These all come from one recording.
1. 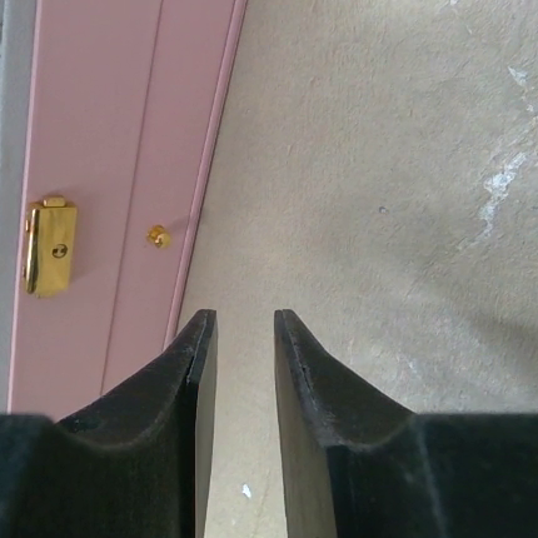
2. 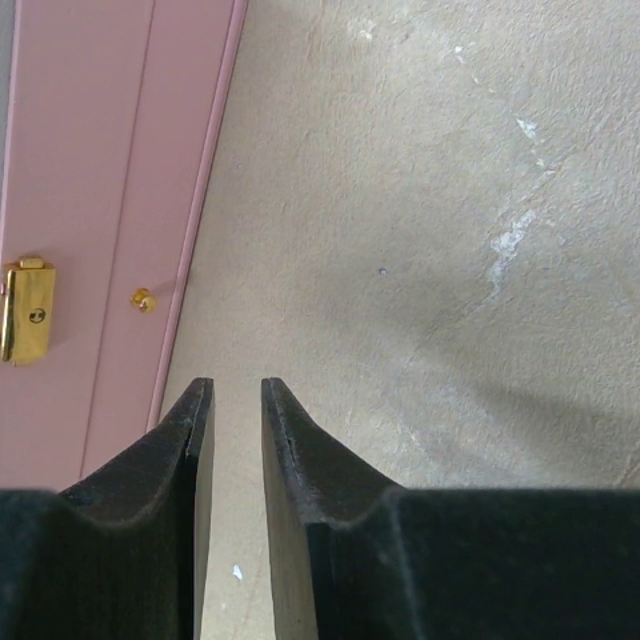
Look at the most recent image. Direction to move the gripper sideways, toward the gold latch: left.
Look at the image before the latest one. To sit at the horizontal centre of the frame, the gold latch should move right.
